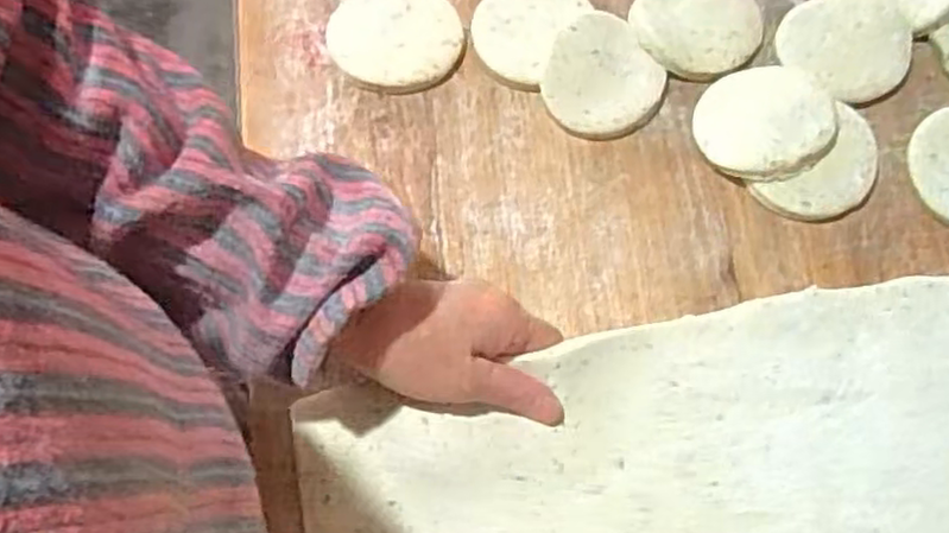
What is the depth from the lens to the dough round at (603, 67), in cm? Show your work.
Edge pixels: (559, 31), (638, 129)
Real size across the line of sight: about 7.4 cm
Size in pixels = sqrt((638 - 559)^2 + (129 - 31)^2) = 126 px
Focal length: about 830 px
Depth = focal length * real size / size in pixels = 830 * 7.4 / 126 = 48.7 cm
